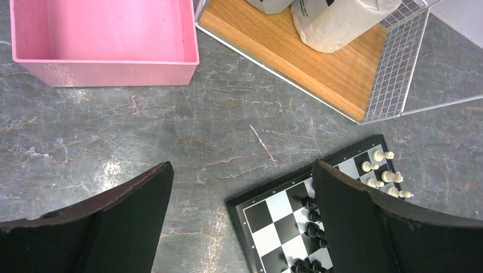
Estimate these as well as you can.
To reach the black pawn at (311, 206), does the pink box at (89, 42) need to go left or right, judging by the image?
right
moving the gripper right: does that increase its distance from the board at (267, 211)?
no
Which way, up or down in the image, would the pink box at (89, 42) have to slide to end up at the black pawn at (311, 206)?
down
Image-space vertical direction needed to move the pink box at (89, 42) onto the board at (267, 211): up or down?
down
